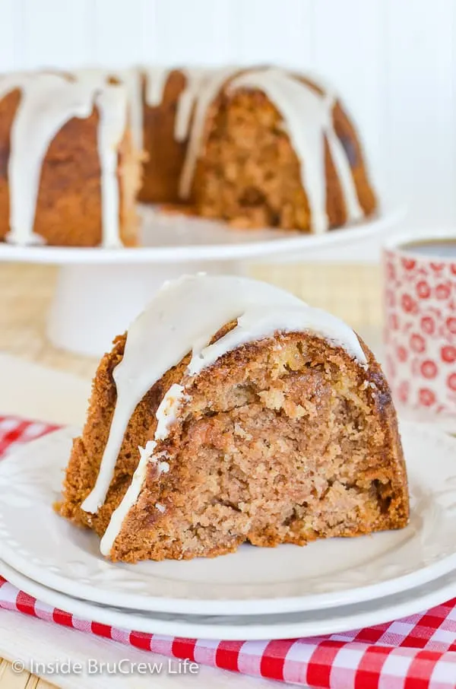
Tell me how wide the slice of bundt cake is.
9.0 cm
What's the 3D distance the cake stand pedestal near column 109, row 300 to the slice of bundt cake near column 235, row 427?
34.2 cm
